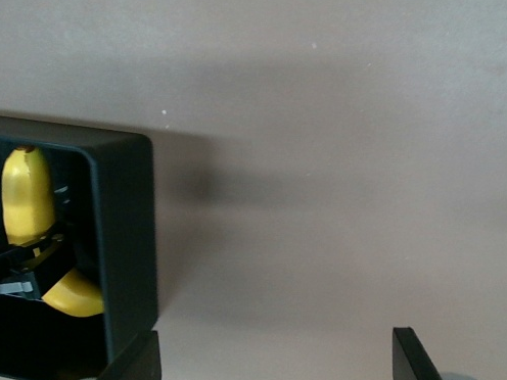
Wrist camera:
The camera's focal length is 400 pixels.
[request] By how much, and which way, is the black box at pixel (29, 341) off to the side of the gripper? (Unit: cm)
[reply] 28 centimetres left
[request] how much distance between gripper fingers and the banana at pixel (27, 188)
(Unit: cm)
[reply] ~30 centimetres
[request] Quick check: fingertips to the black box at pixel (29, 341), along the approach axis, how far? (Unit: cm)
[reply] ~24 centimetres
[request] I'm the arm. In my wrist camera, how far is the black box at pixel (29, 341) above or below where I'm pointing? (Unit: cm)
[reply] 13 centimetres down
